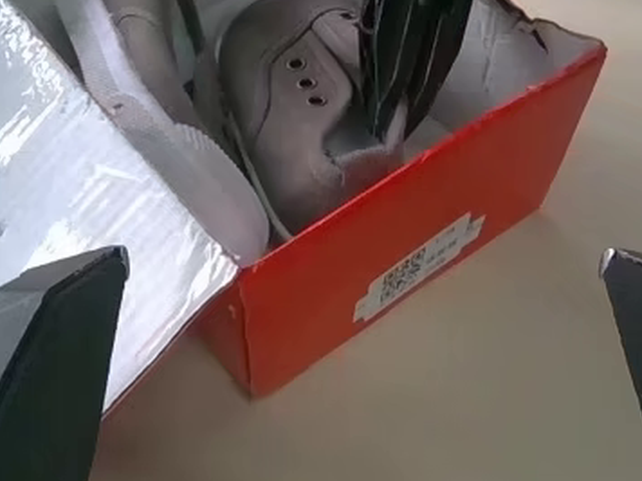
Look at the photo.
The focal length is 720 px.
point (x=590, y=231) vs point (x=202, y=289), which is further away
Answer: point (x=590, y=231)
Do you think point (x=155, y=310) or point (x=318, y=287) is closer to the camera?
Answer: point (x=155, y=310)
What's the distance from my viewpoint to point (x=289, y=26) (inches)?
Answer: about 10.6 inches
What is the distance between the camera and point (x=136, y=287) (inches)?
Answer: about 7.3 inches
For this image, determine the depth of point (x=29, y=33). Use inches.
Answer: about 9.0 inches
